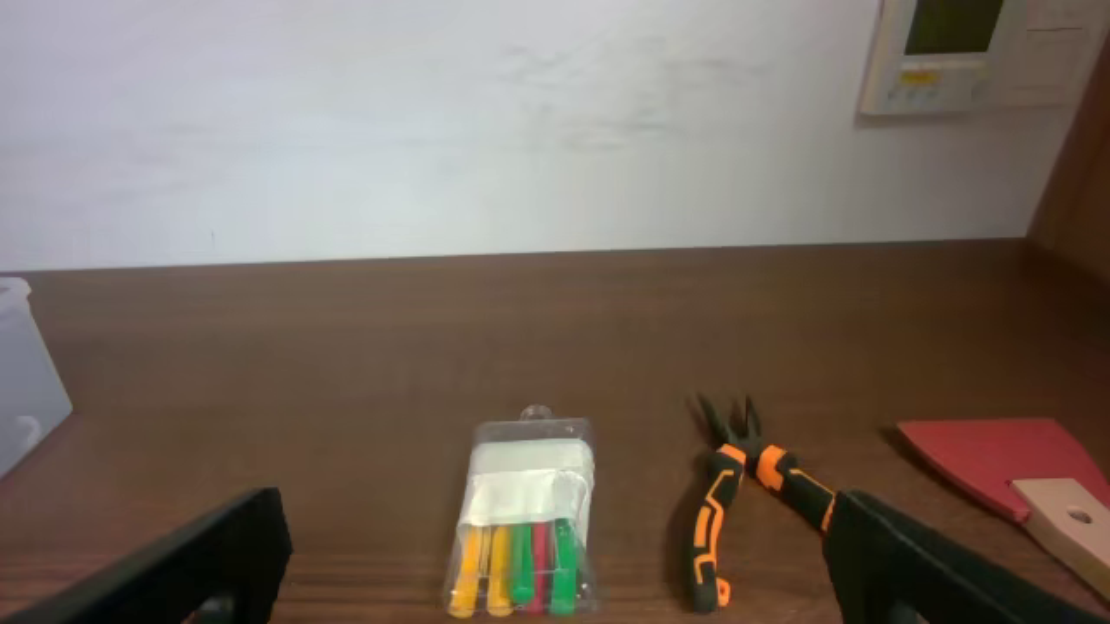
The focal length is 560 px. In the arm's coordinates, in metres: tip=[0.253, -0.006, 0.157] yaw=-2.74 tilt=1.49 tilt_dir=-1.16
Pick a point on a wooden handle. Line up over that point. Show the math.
Wooden handle: at (1069, 517)
Spot straight below the gripper: below the image
Error right in the image ~ 0.258 m
Error up in the image ~ 0.132 m
Image right, in the arm's axes = (cos(yaw), sin(yaw)) = (cos(-2.74), sin(-2.74)) = (-0.920, -0.391)
Image up, in the arm's axes = (-sin(yaw), cos(yaw)) = (0.391, -0.920)
Move = error right * image right + error up * image up = 0.258 * (-0.920, -0.391) + 0.132 * (0.391, -0.920) = (-0.186, -0.222) m
New position = tip + move = (0.253, -0.006) + (-0.186, -0.222) = (0.067, -0.228) m
Length of the move = sqrt((-0.186)**2 + (-0.222)**2) = 0.290 m
Lined up to begin with (within 0.02 m)? 0.290 >= 0.02, so no
